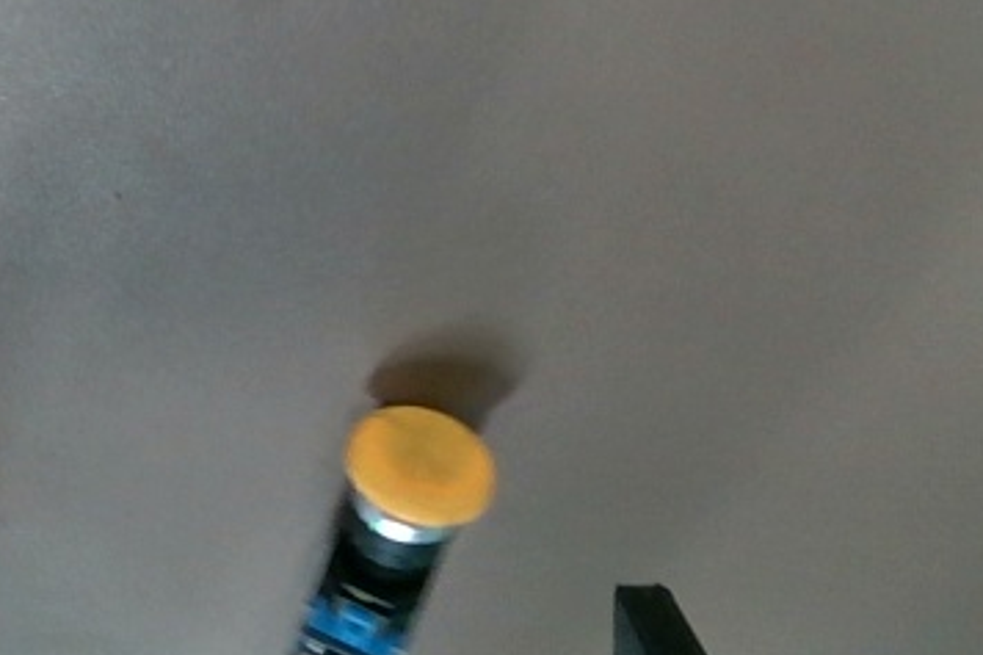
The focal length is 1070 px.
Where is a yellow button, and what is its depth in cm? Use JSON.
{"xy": [415, 460], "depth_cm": 26.8}
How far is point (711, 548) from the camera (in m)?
0.324
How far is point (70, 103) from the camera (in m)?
0.230
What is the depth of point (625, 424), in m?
0.292
